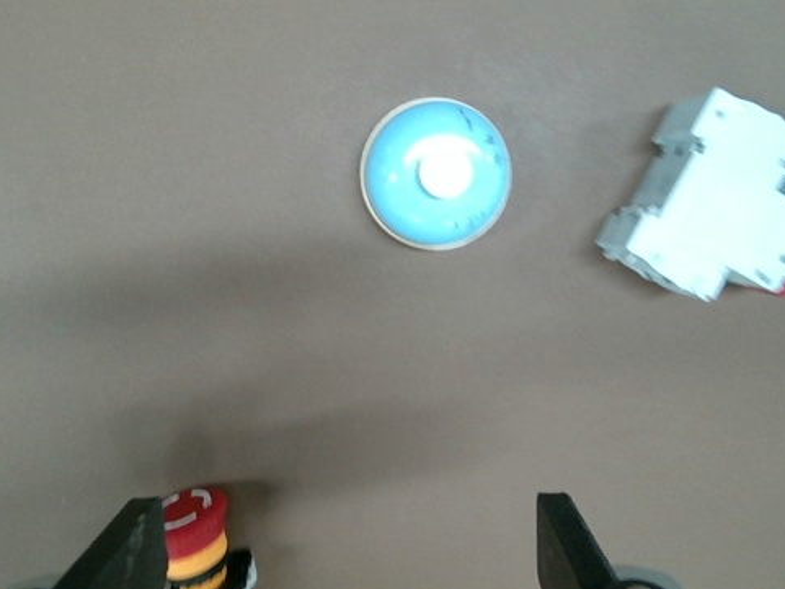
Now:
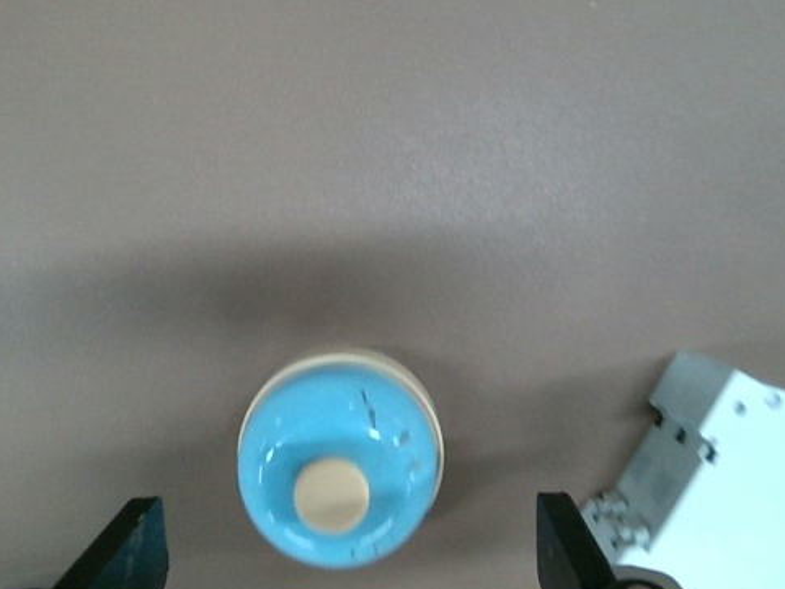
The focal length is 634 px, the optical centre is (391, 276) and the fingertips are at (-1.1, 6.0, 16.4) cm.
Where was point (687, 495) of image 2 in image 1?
[682, 177]
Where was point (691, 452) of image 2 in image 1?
[684, 154]
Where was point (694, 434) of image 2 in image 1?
[686, 140]
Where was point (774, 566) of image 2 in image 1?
[743, 234]
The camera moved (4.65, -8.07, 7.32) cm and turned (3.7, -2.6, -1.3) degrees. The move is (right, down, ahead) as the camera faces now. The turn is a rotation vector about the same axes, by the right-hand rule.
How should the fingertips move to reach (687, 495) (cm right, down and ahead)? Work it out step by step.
Match in image 1: (682, 177)
Lens distortion: small
With the camera's turn undone = (682, 177) rotated by (-3.7, 2.6, 1.3) degrees = (717, 224)
Shift in y = 224 - 495 = -271 px
Pixels from centre = 224 - 276 = -52 px
Depth = (focal length · move down - pixels from centre · move ahead) / shift = (634 · (-8.07) - (-52) · 7.32) / (-271) = (-5116.38 - (-380.64)) / (-271) = -4735.74 / (-271) = 17.5 cm
Right of the camera = (x - centre x) · depth / focal length = (687 - 391) · 17.5 / 634 = 8.2 cm
Down from the camera = (y - centre y) · depth / focal length = (495 - 276) · 17.5 / 634 = 6.0 cm
Offset = (right, down, depth) - fingertips = (8.2, 6.0, 17.5) - (-1.1, 6.0, 16.4) = (9.3, 0.0, 1.1) cm
Between the fingers? no
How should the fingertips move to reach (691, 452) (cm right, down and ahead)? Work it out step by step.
Match in image 1: (684, 154)
Lens distortion: small
With the camera's turn undone = (684, 154) rotated by (-3.7, 2.6, 1.3) degrees = (719, 201)
Shift in y = 201 - 452 = -251 px
Pixels from centre = 201 - 276 = -75 px
Depth = (focal length · move down - pixels from centre · move ahead) / shift = (634 · (-8.07) - (-75) · 7.32) / (-251) = (-5116.38 - (-549)) / (-251) = -4567.38 / (-251) = 18.2 cm
Right of the camera = (x - centre x) · depth / focal length = (691 - 391) · 18.2 / 634 = 8.6 cm
Down from the camera = (y - centre y) · depth / focal length = (452 - 276) · 18.2 / 634 = 5.1 cm
Offset = (right, down, depth) - fingertips = (8.6, 5.1, 18.2) - (-1.1, 6.0, 16.4) = (9.7, -0.9, 1.8) cm
Between the fingers? no
